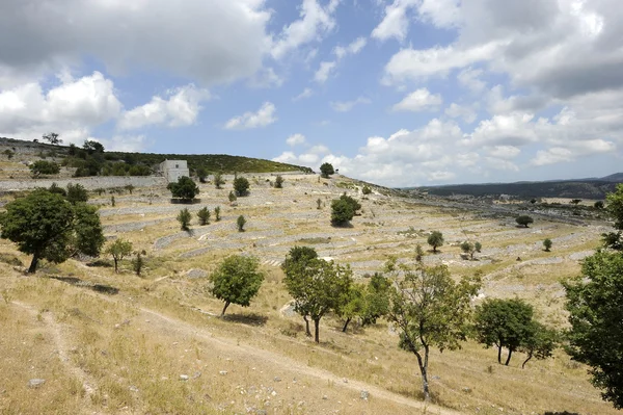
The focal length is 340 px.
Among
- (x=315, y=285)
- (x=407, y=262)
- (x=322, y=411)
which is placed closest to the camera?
(x=322, y=411)

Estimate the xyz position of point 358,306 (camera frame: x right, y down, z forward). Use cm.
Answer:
(486, 1014, 3475)

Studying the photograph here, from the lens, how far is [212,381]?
14633mm

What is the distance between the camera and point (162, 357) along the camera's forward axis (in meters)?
16.0

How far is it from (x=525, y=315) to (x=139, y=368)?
34.1m

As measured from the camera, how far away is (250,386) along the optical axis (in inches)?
583

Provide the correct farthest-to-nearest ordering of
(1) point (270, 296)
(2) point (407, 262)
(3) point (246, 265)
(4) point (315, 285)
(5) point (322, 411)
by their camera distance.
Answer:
(2) point (407, 262) > (1) point (270, 296) > (3) point (246, 265) > (4) point (315, 285) > (5) point (322, 411)

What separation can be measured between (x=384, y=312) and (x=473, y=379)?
1083 centimetres

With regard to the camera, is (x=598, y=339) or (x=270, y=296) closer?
(x=598, y=339)

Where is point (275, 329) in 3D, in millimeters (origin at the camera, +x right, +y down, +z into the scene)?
(-3372, 11436, 31828)

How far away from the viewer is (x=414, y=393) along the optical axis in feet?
63.1

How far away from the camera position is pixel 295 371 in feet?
57.8

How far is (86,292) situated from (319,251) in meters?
47.0

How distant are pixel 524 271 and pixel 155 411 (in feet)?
222

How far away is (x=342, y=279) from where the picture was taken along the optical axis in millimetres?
31578

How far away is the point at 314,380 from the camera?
16.7m

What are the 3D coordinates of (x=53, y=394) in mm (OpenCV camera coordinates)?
(-8323, 6029, 10906)

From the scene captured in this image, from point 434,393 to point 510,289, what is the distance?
1709 inches

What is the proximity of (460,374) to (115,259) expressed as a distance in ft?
139

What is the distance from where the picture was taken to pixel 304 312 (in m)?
29.9

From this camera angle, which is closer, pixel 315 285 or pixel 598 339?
pixel 598 339

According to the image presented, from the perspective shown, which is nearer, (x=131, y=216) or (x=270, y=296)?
(x=270, y=296)

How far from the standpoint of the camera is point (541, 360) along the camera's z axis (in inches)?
1368
